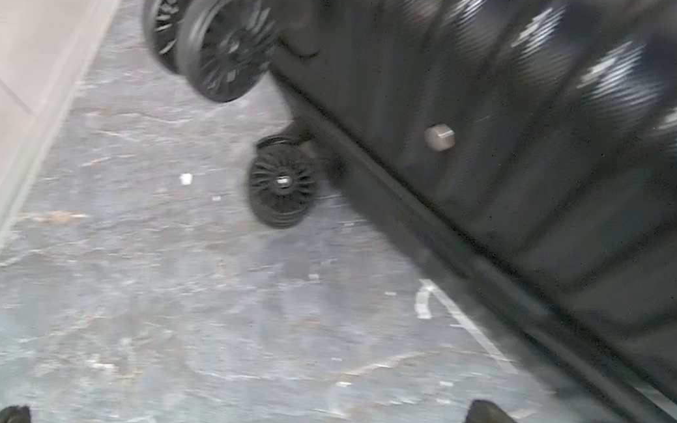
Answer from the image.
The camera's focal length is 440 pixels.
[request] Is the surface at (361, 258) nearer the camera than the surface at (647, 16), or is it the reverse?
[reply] Should be the surface at (647, 16).
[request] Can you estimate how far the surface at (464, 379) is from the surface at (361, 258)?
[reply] It's about 9.5 centimetres.
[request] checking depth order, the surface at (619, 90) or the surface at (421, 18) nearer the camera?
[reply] Pretty sure it's the surface at (619, 90).
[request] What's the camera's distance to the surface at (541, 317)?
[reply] I'd estimate 19.9 centimetres.
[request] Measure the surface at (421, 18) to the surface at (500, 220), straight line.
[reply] 7.7 centimetres or so.
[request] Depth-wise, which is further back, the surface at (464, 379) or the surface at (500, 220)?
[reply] It's the surface at (464, 379).
